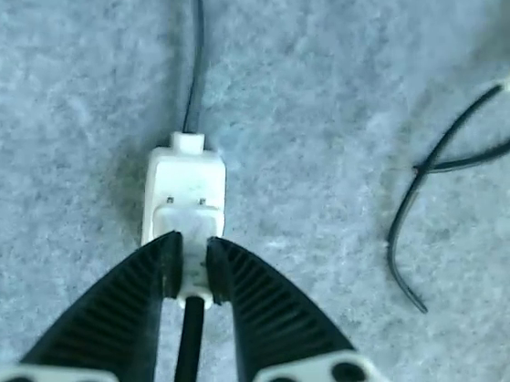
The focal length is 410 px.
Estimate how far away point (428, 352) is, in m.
0.217
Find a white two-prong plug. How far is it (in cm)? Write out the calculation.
Pixel: (186, 174)
Opposite edges: (143, 216), (224, 222)
Span in pixels = sqrt((224 - 143)**2 + (222 - 216)**2) = 81 px
Real span ~ 2.8 cm
Depth = focal length * real span / span in pixels = 410 * 2.8 / 81 = 14.2 cm
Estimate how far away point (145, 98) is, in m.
0.155
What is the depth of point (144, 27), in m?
0.148
